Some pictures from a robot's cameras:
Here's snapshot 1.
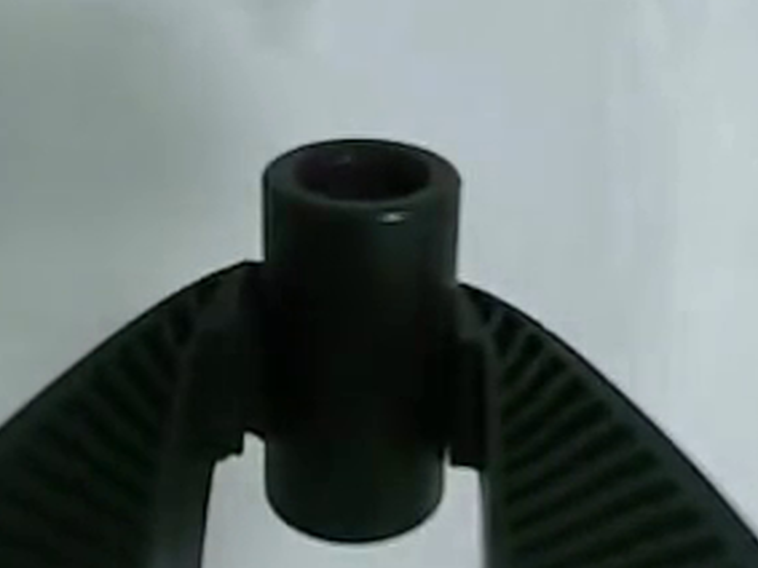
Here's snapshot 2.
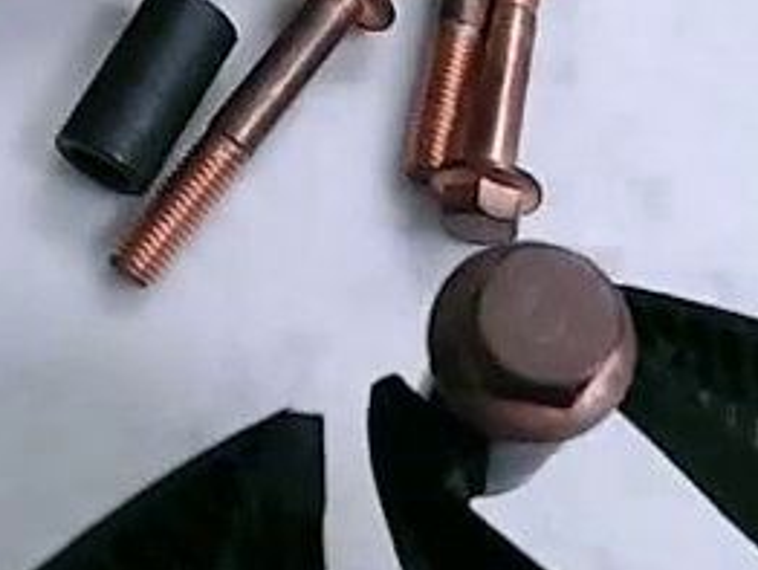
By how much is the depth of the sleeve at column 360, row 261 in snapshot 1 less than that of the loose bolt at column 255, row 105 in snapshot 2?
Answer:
4.5 in.
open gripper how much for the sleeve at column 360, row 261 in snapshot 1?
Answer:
Approximately 0.8 in.
